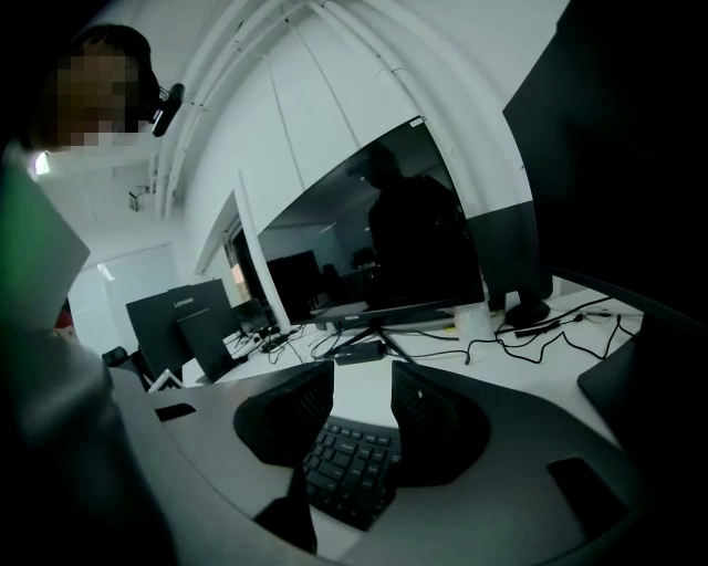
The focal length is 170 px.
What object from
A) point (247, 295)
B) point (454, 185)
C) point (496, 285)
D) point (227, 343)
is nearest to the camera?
point (454, 185)

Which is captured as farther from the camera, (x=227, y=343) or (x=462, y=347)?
(x=227, y=343)

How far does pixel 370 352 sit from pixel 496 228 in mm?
410

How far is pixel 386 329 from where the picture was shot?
510 millimetres

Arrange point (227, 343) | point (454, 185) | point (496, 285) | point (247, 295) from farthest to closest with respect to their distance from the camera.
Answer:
point (247, 295)
point (227, 343)
point (496, 285)
point (454, 185)

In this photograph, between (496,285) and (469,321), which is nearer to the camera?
(469,321)

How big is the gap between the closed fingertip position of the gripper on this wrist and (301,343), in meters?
0.645

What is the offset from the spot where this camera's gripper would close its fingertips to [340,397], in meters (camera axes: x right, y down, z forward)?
(-0.037, 0.190, 0.199)

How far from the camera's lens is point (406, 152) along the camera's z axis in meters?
0.252

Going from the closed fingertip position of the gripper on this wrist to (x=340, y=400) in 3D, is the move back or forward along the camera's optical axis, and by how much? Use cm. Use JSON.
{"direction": "forward", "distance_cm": 18.9}

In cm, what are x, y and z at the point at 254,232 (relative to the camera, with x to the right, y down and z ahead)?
(-65.7, -30.2, 90.9)

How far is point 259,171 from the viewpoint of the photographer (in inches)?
30.62

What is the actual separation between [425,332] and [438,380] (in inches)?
15.38

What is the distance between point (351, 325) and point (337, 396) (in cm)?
28.7

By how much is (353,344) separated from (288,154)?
898mm

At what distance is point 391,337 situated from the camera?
46.6 cm

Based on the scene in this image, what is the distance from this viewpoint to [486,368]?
0.232 meters

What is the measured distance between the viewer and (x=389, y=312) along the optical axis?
37.1 cm

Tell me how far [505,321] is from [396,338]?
0.924ft

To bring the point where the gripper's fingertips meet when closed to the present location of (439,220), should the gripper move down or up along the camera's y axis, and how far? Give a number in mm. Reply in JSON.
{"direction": "up", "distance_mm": 159}

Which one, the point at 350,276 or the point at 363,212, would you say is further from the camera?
the point at 350,276

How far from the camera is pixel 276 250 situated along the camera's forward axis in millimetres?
518

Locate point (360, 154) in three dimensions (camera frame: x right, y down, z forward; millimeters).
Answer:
(-2, -262, 293)

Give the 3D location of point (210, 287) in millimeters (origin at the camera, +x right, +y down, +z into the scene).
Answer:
(-812, 36, 720)

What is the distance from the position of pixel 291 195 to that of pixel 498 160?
2.698 feet

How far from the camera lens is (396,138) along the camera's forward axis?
0.251 m

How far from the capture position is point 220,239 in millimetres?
1490
